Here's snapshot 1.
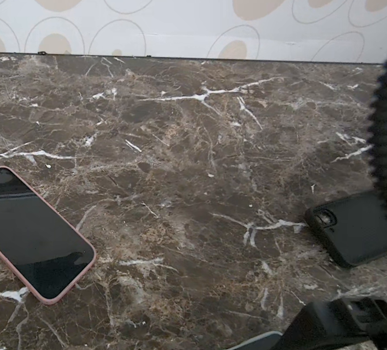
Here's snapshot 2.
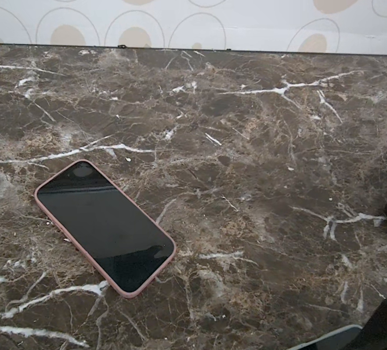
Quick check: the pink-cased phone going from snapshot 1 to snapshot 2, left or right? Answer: right
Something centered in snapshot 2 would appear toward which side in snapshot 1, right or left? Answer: left
